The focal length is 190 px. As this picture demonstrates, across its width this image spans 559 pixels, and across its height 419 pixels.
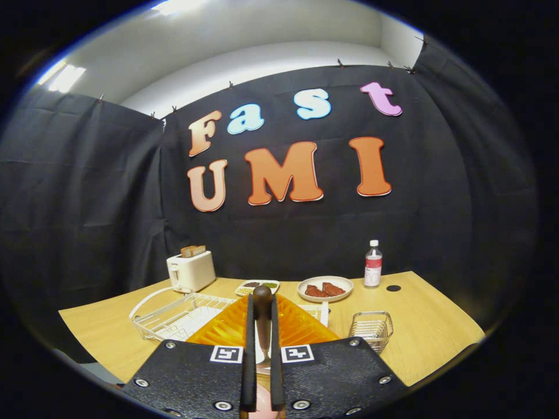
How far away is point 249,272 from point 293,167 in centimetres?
59.2

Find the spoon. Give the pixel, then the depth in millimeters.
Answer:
(262,317), 116 millimeters

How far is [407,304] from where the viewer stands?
376mm

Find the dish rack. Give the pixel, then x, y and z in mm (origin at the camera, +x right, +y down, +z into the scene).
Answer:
(174,317), at (-280, 341, 384)

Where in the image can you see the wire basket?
(372,329)

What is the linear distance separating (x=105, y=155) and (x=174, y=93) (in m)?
0.951

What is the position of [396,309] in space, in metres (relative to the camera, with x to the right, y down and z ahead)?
(0.323, 0.295, 0.368)

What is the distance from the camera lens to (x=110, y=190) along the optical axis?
0.766 m

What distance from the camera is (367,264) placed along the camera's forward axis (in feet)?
1.851

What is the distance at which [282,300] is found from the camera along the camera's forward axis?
0.126 metres

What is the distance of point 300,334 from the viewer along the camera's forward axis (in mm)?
80

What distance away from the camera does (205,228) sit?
948mm

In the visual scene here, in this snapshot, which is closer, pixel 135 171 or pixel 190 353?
pixel 190 353

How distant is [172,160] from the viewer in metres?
1.062

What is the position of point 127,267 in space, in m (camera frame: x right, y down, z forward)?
(-0.863, 0.375, 0.785)

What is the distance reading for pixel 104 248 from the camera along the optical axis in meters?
0.680

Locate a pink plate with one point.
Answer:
(262,411)

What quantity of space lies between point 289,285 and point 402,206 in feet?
1.915

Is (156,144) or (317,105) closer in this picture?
(317,105)

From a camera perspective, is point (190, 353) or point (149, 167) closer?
point (190, 353)

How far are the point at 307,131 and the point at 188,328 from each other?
961mm
